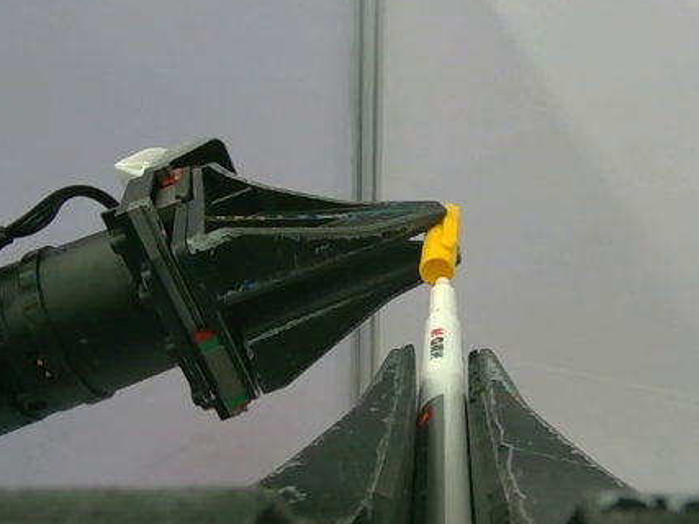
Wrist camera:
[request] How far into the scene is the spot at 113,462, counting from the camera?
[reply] 78.0 cm
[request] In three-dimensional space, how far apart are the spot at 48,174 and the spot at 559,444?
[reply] 68.7 cm
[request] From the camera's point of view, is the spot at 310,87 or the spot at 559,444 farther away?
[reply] the spot at 310,87
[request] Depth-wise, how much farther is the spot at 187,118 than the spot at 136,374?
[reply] 53.0 cm
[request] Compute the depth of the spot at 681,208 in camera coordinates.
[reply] 71.5 cm
